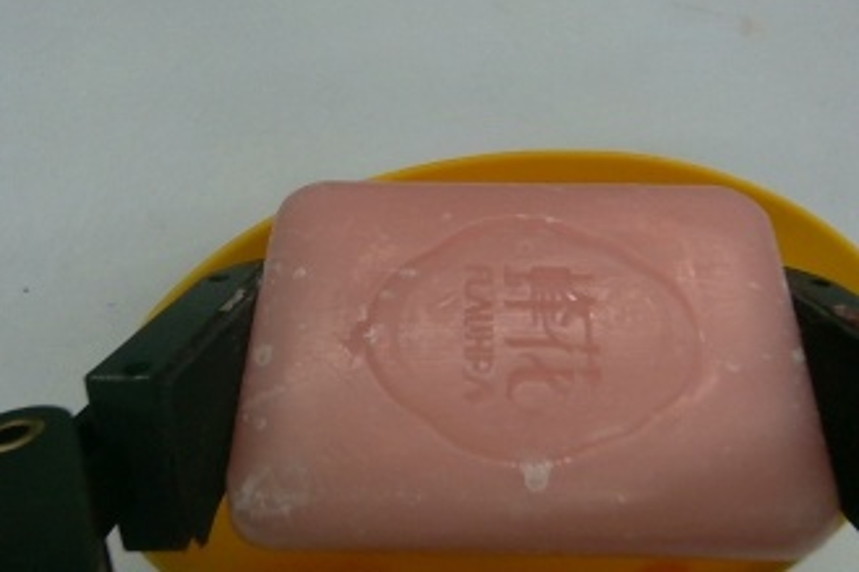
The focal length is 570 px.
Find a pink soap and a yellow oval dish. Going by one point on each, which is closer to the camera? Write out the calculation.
Pink soap: at (526, 377), depth ≈ 7.1 cm
Yellow oval dish: at (815, 246), depth ≈ 15.8 cm
Depths: 7.1 < 15.8
Closer to the camera: pink soap
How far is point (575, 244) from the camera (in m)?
0.079
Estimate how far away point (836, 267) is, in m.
0.155
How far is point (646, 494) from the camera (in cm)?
6.6
